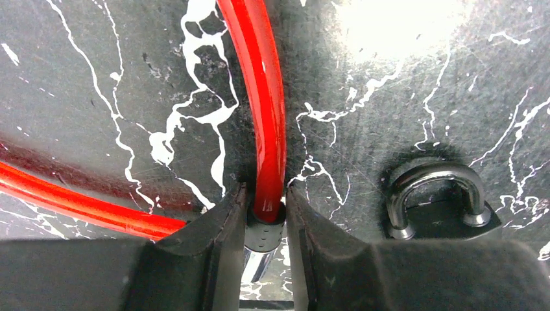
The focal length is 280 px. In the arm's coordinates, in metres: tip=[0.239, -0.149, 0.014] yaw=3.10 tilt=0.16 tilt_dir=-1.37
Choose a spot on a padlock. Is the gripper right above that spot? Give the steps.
Padlock: pixel (464, 219)
Going straight down, the gripper lands at: (265, 191)
Error right in the image: about 0.098 m
Error up in the image: about 0.000 m
Image right, in the arm's axes = (cos(yaw), sin(yaw)) = (cos(3.10), sin(3.10)) = (-0.999, 0.042)
Image up, in the arm's axes = (-sin(yaw), cos(yaw)) = (-0.042, -0.999)
Move = error right * image right + error up * image up = 0.098 * (-0.999, 0.042) + 0.000 * (-0.042, -0.999) = (-0.098, 0.004) m
New position = tip + move = (0.239, -0.149) + (-0.098, 0.004) = (0.141, -0.145) m
Length of the move = sqrt((-0.098)^2 + 0.004^2) = 0.098 m
Lined up (within 0.02 m)? 0.098 >= 0.02, so no
